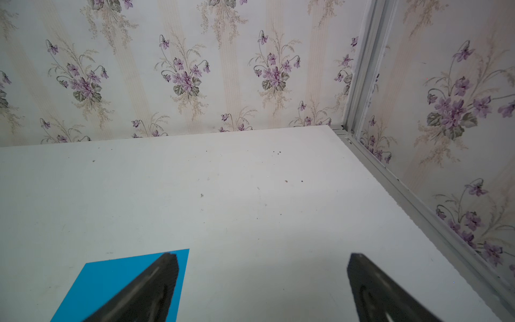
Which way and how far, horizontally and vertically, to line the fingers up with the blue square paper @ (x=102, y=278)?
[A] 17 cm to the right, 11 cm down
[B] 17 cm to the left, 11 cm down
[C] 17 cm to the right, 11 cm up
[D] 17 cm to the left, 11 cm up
B
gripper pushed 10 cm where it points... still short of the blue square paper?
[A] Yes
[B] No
B
